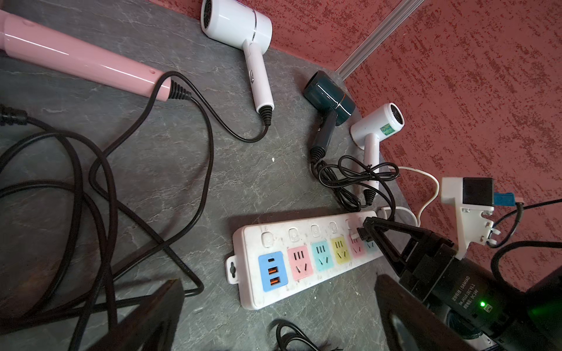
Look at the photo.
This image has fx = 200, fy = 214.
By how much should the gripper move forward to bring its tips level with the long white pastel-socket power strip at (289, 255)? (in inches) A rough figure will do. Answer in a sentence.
Measured along the approach axis, the fingertips are short of the long white pastel-socket power strip at (289, 255) by 4 inches.
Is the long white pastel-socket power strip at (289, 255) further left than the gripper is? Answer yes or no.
No
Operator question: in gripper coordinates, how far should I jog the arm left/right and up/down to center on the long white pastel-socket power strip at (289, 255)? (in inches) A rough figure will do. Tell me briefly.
You'd move 1 inch to the right and 4 inches down.
